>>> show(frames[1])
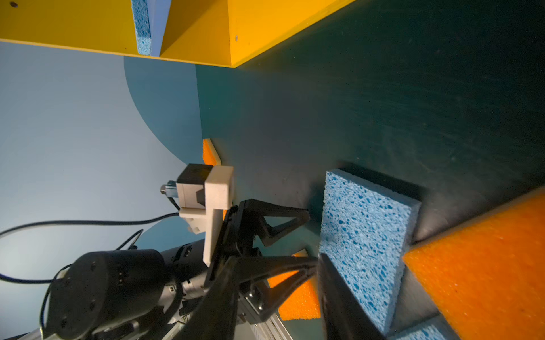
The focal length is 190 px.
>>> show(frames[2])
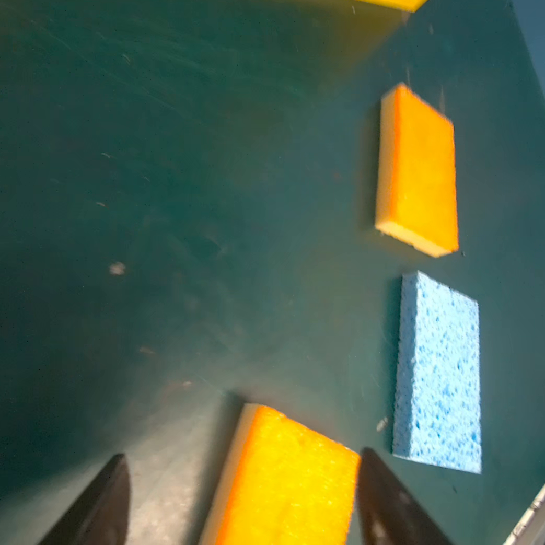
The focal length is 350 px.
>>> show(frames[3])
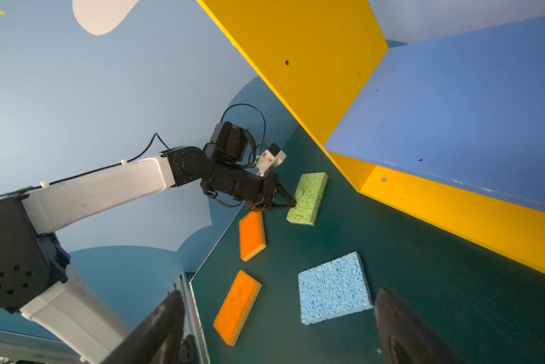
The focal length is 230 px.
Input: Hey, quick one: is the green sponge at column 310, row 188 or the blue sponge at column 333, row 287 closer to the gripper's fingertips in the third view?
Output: the blue sponge
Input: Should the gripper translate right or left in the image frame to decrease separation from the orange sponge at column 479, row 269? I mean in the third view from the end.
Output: right
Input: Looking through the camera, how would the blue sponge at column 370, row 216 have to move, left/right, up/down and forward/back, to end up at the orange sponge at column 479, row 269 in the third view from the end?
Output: right by 1.3 inches; down by 0.5 inches; back by 2.1 inches
